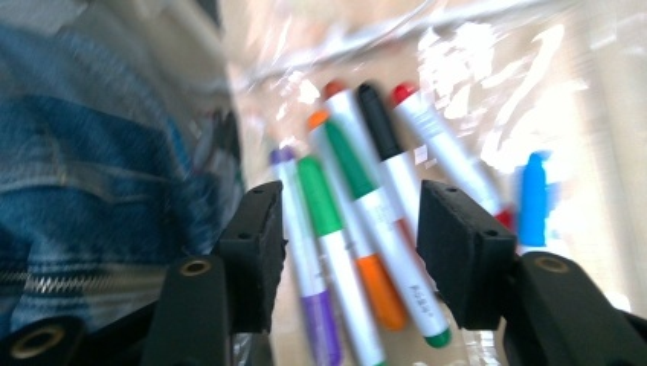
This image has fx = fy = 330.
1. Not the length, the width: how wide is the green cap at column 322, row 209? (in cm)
1.5 centimetres
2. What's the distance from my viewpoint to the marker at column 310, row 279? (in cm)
19.4 centimetres
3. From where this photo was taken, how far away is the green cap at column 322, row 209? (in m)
0.191 metres
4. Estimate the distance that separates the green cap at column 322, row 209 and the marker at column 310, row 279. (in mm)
42 millimetres
